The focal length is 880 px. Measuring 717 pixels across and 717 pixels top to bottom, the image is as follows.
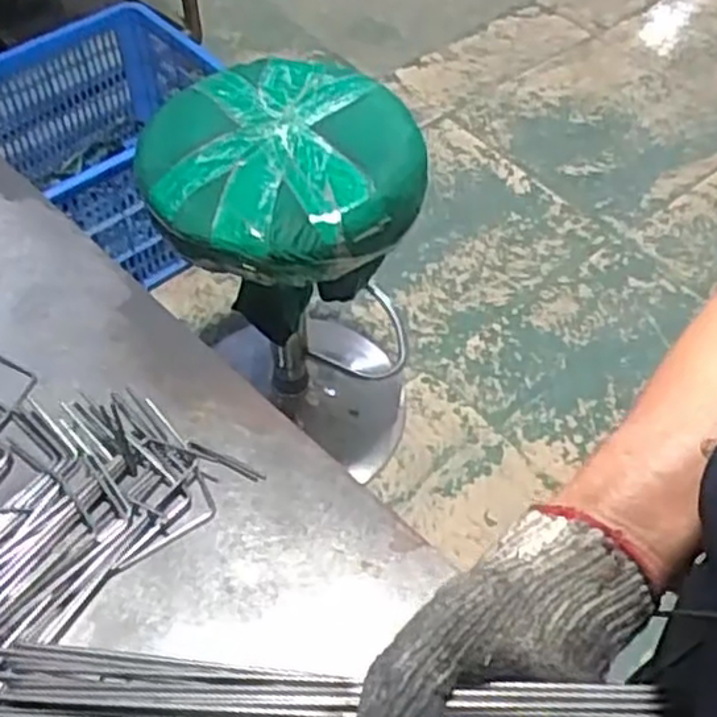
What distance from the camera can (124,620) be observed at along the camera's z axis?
52.1 centimetres

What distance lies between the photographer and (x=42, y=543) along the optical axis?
54.2 centimetres

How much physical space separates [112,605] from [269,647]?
9.7cm

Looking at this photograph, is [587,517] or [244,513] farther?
[244,513]

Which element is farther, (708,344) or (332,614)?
(332,614)

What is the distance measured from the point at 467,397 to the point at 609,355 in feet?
0.867

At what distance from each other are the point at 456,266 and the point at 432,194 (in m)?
0.185

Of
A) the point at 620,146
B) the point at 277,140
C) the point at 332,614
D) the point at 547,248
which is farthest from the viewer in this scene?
the point at 620,146

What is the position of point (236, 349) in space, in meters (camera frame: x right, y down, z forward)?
(-0.212, -0.015, 1.522)

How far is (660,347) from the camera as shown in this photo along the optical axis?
1528mm

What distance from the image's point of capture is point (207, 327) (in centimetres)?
155.3

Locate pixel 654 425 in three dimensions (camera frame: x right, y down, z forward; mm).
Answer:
(122, 27, 362)

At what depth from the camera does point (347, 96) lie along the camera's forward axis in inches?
40.66

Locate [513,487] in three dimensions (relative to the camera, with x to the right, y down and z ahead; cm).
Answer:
(24.1, 20.0, 136.6)

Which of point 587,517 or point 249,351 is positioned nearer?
point 587,517

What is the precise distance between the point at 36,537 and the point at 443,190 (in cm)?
134.5

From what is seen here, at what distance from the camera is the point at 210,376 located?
2.120 feet

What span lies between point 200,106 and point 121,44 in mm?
714

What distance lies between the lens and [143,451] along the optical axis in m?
0.572

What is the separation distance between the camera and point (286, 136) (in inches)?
39.02

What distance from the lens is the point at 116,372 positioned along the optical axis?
0.635 metres

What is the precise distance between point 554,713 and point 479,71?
1.830 m

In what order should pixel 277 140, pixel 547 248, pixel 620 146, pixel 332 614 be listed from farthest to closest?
pixel 620 146 > pixel 547 248 > pixel 277 140 > pixel 332 614
